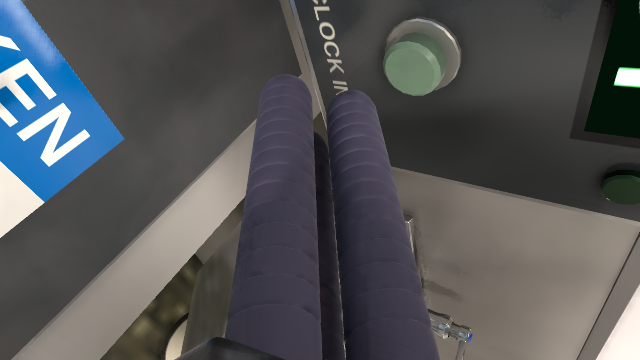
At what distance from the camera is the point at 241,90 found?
0.276 m

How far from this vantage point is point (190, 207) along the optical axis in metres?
0.312

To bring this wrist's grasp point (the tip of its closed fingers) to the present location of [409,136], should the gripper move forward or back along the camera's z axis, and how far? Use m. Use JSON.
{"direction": "forward", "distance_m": 0.057}

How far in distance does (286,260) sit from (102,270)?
19.4cm

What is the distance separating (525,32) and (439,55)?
29 mm

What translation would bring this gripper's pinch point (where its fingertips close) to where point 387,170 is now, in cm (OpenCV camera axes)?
(2.0, 2.2, -3.6)

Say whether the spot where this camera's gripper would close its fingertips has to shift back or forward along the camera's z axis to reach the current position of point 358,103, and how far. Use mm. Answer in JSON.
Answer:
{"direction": "back", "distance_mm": 18}

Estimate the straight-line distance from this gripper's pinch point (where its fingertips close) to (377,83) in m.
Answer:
0.057

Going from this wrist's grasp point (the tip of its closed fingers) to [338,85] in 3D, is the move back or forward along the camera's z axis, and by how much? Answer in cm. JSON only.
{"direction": "forward", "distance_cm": 5.9}

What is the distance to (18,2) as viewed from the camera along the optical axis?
6.40 inches

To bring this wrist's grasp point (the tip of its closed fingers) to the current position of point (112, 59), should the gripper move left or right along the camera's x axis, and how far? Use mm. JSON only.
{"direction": "left", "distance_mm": 103}

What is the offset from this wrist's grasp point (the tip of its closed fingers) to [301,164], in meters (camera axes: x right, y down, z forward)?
(-0.002, 0.021, -0.046)

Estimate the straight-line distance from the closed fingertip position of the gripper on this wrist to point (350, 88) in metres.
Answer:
0.062

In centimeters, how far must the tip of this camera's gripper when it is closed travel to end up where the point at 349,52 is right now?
5.5

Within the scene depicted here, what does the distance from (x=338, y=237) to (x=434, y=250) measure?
542 mm

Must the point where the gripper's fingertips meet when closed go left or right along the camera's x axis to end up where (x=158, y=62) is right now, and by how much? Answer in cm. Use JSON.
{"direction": "left", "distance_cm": 8.9}

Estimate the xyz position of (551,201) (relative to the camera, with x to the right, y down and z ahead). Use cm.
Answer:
(10.5, 1.0, 17.6)

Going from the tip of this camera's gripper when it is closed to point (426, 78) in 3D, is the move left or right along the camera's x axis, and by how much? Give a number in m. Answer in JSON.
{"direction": "right", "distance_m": 0.043}

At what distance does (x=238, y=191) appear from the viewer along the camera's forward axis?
1.160 ft

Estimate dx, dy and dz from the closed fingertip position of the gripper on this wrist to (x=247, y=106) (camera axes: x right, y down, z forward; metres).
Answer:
(-0.050, -0.029, 0.145)
